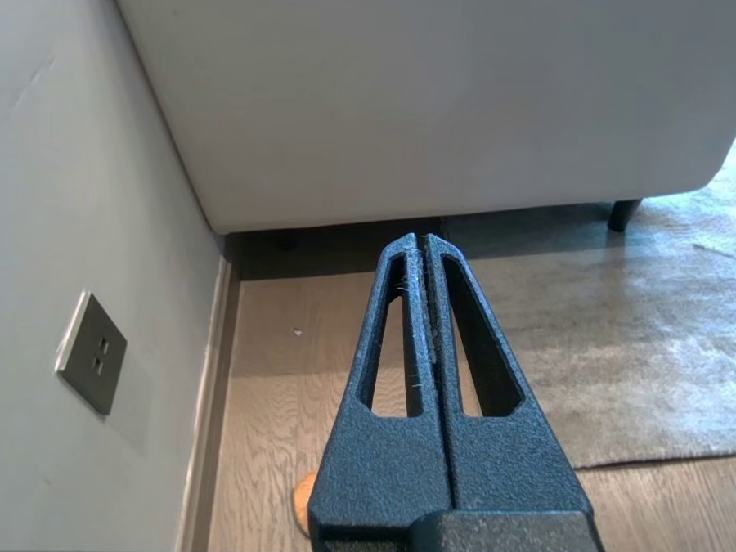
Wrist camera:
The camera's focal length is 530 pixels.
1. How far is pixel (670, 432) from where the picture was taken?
approx. 77.7 centimetres
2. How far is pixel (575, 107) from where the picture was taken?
approx. 75.1 centimetres
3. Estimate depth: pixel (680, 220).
approx. 104.9 centimetres
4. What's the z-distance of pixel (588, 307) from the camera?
approx. 92.9 centimetres
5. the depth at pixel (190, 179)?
approx. 81.1 centimetres
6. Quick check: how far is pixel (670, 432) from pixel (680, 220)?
approx. 46.8 centimetres
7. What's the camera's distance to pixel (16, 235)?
approx. 40.6 centimetres
